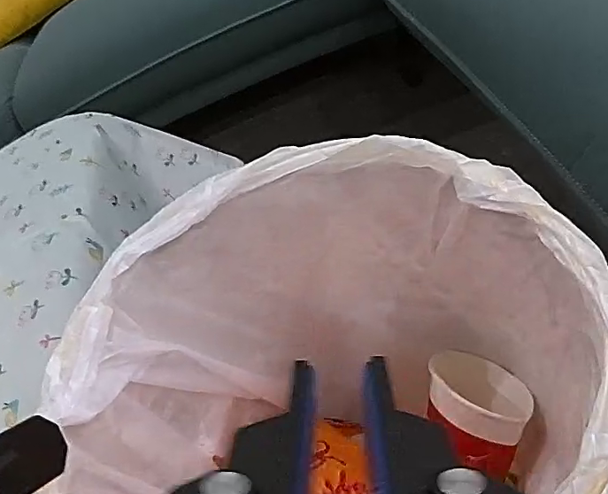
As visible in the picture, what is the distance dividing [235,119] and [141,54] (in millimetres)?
376

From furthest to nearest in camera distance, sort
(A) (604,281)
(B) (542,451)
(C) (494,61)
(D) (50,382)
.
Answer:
(C) (494,61) → (B) (542,451) → (D) (50,382) → (A) (604,281)

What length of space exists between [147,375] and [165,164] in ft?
1.01

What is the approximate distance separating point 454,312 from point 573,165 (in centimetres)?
20.4

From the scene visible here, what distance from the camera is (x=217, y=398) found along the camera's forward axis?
322mm

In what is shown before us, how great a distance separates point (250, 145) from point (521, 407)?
3.082ft

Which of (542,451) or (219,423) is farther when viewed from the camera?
(219,423)

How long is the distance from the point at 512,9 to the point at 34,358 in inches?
20.02

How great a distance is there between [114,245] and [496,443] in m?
0.28

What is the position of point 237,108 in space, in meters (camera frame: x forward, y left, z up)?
(1.234, 0.155, 0.319)

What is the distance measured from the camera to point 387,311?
1.124ft

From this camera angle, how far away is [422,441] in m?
0.09

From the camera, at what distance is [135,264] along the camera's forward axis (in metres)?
0.27

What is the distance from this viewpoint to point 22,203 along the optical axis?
0.42m

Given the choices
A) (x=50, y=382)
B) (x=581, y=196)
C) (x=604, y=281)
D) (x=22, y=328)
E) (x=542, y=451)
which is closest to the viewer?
(x=604, y=281)

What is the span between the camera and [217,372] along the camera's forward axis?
1.023ft

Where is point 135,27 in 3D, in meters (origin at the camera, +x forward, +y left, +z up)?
(0.848, 0.289, 0.371)

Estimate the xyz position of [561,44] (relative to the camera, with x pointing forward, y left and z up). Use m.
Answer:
(0.423, -0.226, 0.179)

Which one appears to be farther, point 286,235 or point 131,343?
point 286,235

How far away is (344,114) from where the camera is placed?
1111 millimetres

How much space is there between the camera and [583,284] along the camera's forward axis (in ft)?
0.60

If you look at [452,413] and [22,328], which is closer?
[452,413]

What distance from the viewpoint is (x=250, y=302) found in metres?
0.33
